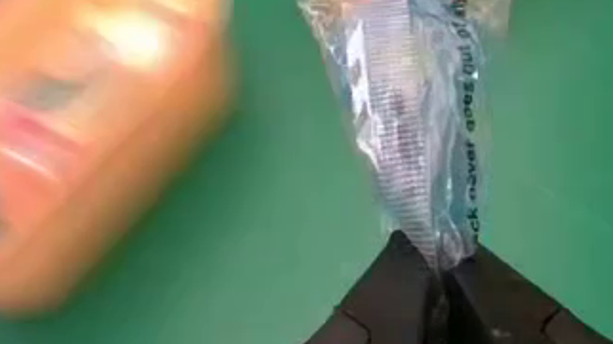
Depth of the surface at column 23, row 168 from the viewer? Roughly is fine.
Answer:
25 cm
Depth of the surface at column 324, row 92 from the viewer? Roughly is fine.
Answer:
27 cm
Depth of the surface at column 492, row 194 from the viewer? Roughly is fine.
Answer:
23 cm
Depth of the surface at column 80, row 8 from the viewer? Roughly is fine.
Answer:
29 cm
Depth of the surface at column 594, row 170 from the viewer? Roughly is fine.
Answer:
23 cm
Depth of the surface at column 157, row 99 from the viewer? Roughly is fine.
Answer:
23 cm
